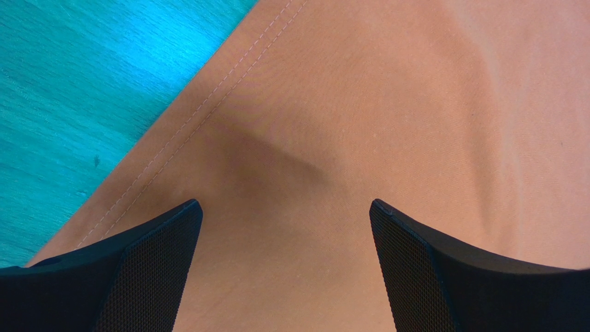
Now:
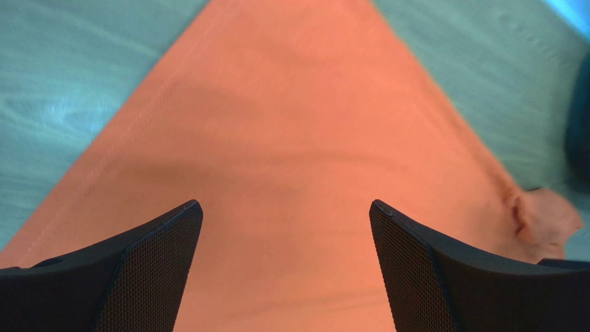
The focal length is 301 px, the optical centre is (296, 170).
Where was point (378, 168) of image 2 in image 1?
[564, 201]
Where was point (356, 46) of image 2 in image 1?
out of view
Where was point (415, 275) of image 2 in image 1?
on the gripper
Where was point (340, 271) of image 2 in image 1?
hidden
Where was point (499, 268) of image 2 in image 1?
on the gripper
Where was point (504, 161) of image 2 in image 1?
out of view
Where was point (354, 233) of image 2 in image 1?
hidden
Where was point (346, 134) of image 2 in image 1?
[551, 151]
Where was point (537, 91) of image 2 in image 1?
out of view
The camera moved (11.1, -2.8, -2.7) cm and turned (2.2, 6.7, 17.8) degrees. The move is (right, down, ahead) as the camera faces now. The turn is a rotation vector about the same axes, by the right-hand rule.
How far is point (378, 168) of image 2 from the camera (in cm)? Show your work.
Same point in image 1: (564, 201)
Lens distortion: small
With the camera's turn undone = (564, 201) rotated by (-2.2, -6.7, -17.8) degrees = (506, 138)
Disparity in x = 506 − 378 = 128 px
Pixels from centre = 506 − 296 = 210 px
Depth = (focal length × move right − pixels from centre × move ahead) ÷ disparity = (301 × 11.1 − 210 × (-2.7)) ÷ 128 = (3341.1 − (-567)) ÷ 128 = 3908.1 ÷ 128 = 30.5 cm
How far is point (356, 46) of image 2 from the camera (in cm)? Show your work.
Same point in image 1: out of view, so can't triangulate
Depth by eye ≈ 27.8 cm
